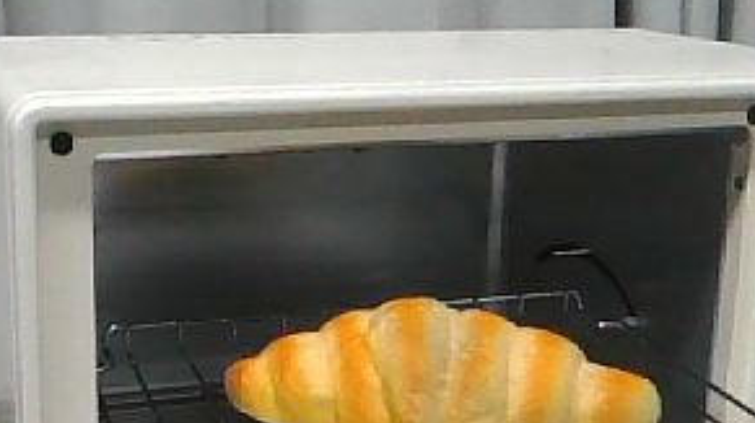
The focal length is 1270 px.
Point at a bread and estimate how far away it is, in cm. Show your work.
Pixel: (416, 382)
Endpoints: (227, 376), (654, 391)
Size in pixels = sqrt((654 - 227)^2 + (391 - 376)^2) = 427 px
Real size ≈ 15.9 cm
Depth = focal length * real size / size in pixels = 1270 * 15.9 / 427 = 47.3 cm
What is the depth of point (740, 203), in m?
0.517
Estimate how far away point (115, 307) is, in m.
0.672
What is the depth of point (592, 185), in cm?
63.5
